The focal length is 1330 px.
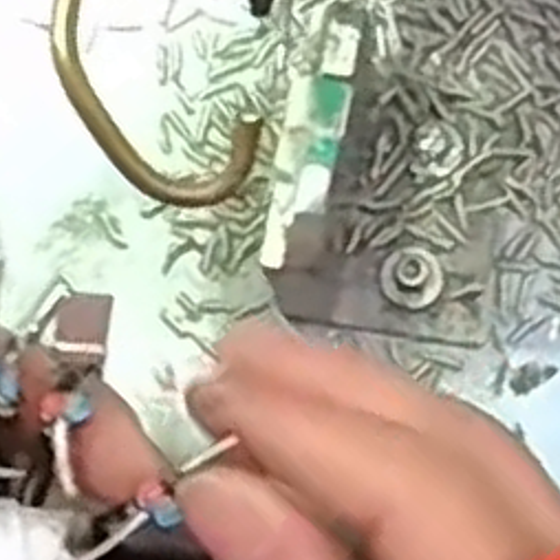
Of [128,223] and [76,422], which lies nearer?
[76,422]

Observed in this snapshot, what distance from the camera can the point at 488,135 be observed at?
267mm

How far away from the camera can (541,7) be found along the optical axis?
0.274m

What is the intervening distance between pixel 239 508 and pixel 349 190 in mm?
94

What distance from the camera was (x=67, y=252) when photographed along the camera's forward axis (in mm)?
274

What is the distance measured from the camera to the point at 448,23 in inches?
10.80

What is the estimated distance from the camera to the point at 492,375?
0.256 metres

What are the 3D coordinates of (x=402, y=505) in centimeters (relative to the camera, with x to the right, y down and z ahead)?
(1.6, 3.0, 17.8)

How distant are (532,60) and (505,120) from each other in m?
0.014

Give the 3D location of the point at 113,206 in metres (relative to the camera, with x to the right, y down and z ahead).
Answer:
(-0.034, -0.015, 0.275)

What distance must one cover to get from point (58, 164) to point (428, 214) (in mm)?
77

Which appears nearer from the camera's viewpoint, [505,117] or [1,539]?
[1,539]

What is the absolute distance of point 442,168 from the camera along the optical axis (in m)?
0.265

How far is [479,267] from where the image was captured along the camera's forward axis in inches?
10.27

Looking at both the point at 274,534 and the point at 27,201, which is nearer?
the point at 274,534

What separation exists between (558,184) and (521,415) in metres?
0.048

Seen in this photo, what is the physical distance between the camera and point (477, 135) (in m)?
0.267

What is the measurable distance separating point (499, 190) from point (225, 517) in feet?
0.341

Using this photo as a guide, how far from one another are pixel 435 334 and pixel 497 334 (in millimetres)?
12

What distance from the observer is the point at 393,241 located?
0.862ft

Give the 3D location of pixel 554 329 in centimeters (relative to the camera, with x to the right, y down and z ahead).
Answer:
(5.4, 1.0, 25.7)
